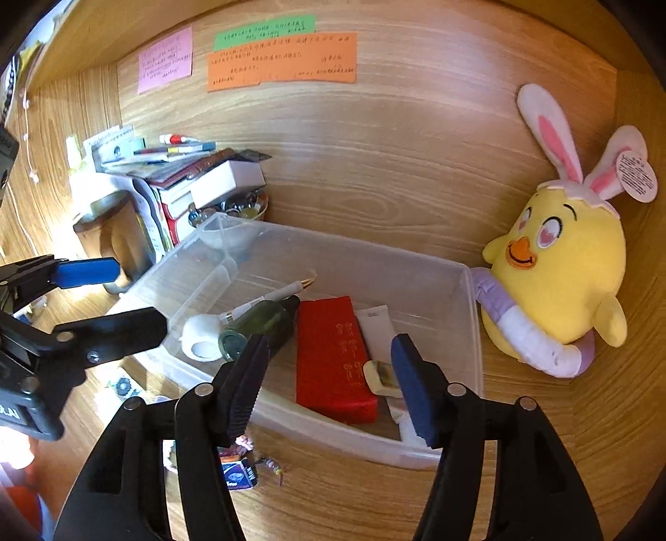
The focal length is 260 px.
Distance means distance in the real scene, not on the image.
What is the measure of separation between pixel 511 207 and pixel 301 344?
0.908 feet

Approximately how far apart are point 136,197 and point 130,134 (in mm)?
231

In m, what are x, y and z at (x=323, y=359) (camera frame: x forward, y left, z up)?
(0.191, 0.004, -0.063)

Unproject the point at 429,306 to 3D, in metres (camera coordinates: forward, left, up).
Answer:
(0.239, -0.100, -0.030)

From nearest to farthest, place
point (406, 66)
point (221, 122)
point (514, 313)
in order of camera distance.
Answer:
point (514, 313), point (406, 66), point (221, 122)

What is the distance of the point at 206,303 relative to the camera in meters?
0.25

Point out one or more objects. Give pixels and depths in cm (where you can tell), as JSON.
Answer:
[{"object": "white tube", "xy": [377, 329], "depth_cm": 22.6}, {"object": "clear plastic bin", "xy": [416, 266]}, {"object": "pale green tube", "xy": [382, 378], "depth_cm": 16.0}, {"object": "red case", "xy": [333, 358], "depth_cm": 19.1}]

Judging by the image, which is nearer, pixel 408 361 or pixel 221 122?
pixel 408 361

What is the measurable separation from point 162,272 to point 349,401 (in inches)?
7.14

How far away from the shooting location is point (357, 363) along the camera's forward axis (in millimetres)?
184

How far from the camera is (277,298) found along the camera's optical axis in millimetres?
240

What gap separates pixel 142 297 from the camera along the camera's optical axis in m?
0.17

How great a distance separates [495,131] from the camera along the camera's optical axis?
196 mm

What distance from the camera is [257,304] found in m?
0.21

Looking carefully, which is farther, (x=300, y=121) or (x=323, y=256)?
(x=300, y=121)

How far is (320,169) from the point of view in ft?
0.98

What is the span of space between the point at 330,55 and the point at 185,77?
8.88 inches

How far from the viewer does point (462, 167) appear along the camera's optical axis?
238 mm
